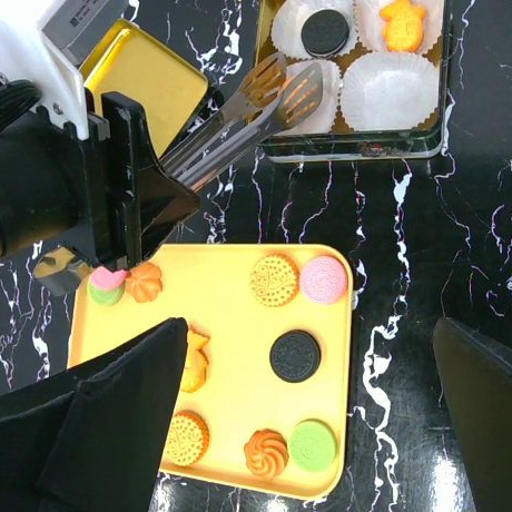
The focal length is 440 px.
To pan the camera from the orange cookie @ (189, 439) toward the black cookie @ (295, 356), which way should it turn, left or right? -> right
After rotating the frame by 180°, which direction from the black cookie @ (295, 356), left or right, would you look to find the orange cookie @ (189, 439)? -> right
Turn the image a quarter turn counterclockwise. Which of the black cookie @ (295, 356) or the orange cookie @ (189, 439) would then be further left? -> the black cookie
